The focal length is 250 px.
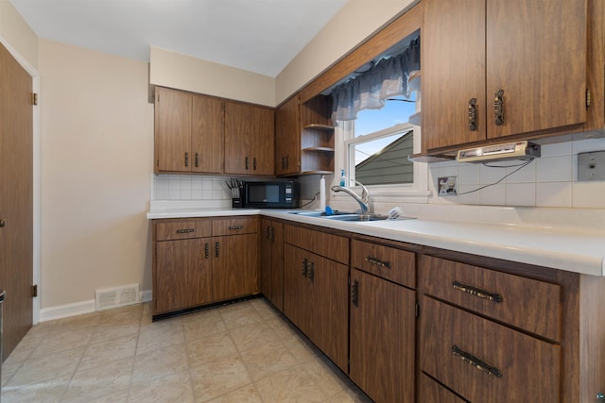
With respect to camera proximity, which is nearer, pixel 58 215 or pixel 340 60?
pixel 340 60

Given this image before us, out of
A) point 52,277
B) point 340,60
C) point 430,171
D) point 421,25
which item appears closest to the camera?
point 421,25

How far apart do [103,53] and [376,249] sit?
9.86ft

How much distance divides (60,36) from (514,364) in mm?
3536

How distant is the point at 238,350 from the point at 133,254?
1551 mm

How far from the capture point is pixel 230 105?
266cm

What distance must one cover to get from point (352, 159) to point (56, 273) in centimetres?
282

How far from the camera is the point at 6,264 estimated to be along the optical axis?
1.66 m

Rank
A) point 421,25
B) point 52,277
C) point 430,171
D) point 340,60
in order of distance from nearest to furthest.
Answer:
point 421,25
point 430,171
point 340,60
point 52,277

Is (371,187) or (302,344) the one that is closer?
(302,344)

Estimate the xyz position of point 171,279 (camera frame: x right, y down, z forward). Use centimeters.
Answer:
(-110, 66, 212)

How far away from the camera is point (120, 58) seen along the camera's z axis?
2443 mm

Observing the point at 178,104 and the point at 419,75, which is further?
the point at 178,104

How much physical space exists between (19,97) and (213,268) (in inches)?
75.3

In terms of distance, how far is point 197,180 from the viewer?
2.76m

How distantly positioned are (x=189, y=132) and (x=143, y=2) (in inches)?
39.5

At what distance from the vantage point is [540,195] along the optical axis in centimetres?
110

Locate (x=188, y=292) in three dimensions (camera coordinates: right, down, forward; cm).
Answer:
(-98, 78, 218)

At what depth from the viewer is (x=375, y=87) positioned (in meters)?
1.91

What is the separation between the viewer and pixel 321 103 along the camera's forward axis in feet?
8.21

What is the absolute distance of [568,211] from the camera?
39.4 inches

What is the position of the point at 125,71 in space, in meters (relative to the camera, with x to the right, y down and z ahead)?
(-1.73, -1.27, 2.46)

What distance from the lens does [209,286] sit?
227cm
